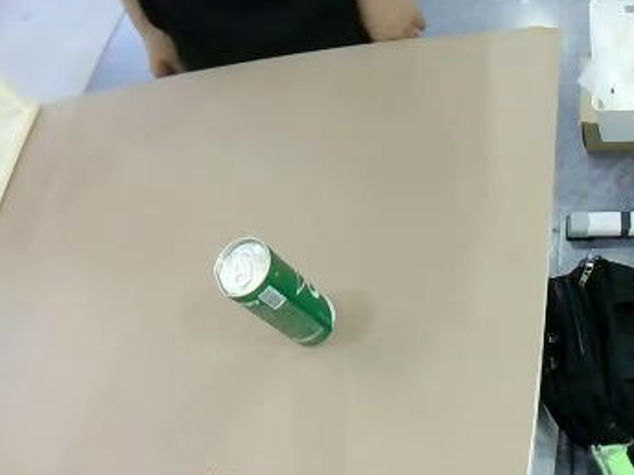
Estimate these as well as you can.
[request] Estimate how far from the lens the table located at (190,168) is.
[reply] Around 81.8 cm.
[request] i need the depth for the spot at pixel (24,312)
[reply] 84.8 cm or so.
[request] Not the pixel distance, the real one: how far is the table located at (190,168) from the spot at pixel (24,312)?
[reply] Roughly 30.6 cm in a straight line.
[request] Q: distance between the spot at pixel (494,328) and the spot at pixel (218,354)?
[reply] It comes to 28.7 cm.
[request] camera to the spot at pixel (494,328) distance pls
[reply] Its depth is about 56.4 cm.
